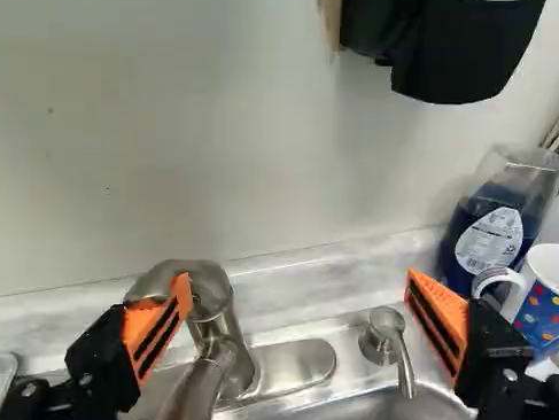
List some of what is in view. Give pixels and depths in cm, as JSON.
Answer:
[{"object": "small pump", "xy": [386, 336], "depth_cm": 31.4}, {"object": "faucet", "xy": [222, 329], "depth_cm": 24.7}]

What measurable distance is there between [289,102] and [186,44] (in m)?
0.10

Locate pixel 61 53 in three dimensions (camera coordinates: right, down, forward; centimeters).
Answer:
(-16.4, -11.8, 21.4)

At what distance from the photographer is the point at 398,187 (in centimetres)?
34.7

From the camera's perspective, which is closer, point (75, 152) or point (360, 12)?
point (360, 12)

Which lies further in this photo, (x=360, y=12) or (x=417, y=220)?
(x=417, y=220)

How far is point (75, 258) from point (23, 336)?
0.13 meters

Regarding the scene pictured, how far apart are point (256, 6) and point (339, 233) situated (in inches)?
10.65

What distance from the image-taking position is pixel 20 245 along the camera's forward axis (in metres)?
0.30

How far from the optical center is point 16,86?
0.22 meters

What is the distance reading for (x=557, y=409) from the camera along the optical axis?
88mm

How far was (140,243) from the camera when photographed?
32.9 cm

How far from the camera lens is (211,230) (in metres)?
0.34

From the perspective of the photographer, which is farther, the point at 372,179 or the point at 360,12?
the point at 372,179

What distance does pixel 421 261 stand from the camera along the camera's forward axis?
40.1 centimetres

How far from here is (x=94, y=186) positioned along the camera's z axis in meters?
0.28

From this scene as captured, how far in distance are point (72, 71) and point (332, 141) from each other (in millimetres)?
232

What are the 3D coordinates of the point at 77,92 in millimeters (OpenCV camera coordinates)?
(-163, -95, 231)
